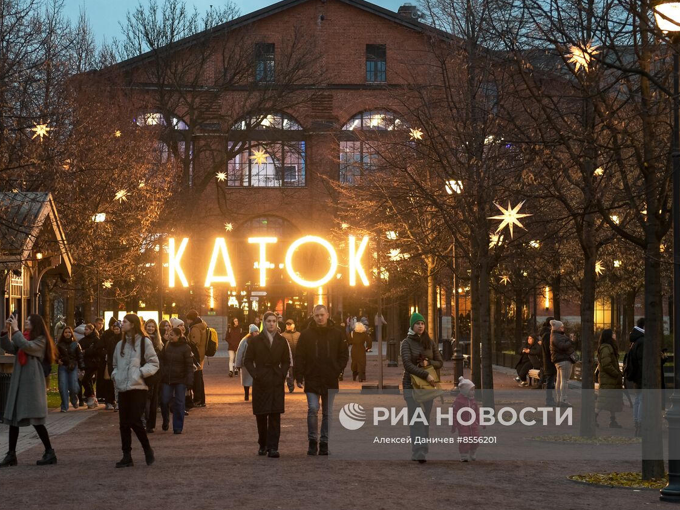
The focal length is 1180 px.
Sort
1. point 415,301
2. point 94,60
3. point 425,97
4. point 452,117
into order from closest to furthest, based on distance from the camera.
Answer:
point 452,117 < point 425,97 < point 94,60 < point 415,301

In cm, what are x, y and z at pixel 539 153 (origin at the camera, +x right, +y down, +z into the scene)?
(233, -118, 1379)

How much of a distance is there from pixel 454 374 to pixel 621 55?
16.9 m

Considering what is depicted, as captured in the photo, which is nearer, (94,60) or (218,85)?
(94,60)

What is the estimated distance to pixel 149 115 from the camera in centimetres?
4668

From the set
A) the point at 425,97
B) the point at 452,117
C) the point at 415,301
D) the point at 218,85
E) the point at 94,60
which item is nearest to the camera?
the point at 452,117

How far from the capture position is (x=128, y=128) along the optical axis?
3882cm

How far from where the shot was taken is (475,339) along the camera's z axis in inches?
917

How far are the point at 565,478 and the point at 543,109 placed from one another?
3.96 metres

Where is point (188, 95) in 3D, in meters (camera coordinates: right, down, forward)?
(-6.83, -7.17, 53.21)

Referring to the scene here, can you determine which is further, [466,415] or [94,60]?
[94,60]

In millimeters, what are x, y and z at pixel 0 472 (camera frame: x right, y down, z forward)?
(-3809, 2440, 13269)

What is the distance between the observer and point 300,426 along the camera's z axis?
62.5 feet

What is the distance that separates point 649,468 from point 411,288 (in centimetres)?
3197

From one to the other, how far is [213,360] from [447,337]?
455 inches

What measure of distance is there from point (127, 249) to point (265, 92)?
63.5 ft

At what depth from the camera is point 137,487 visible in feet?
38.9

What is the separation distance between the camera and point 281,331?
100ft

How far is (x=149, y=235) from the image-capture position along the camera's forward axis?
3769 cm

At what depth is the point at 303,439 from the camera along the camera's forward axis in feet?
55.5

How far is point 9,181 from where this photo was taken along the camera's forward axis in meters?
15.4

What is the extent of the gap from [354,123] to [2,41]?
45.5 metres

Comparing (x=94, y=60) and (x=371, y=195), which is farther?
(x=94, y=60)
